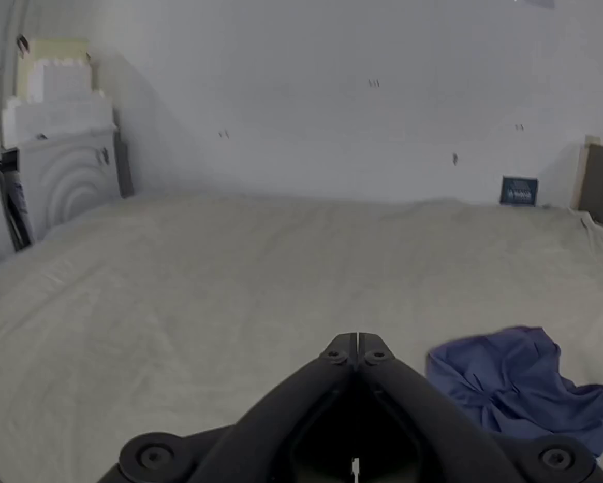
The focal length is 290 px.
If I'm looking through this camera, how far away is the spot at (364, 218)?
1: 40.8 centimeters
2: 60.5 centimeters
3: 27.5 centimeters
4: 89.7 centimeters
4
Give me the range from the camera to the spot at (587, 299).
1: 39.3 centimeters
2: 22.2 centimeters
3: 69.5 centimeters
1
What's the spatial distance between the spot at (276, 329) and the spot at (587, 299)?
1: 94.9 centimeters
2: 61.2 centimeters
2
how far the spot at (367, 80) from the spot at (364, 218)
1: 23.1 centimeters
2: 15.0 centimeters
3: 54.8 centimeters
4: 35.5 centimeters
3
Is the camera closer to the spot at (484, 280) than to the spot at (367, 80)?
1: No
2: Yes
2
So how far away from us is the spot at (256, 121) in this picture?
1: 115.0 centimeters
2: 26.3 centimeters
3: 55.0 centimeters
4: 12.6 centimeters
1
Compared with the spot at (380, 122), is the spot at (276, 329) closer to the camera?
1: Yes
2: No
1
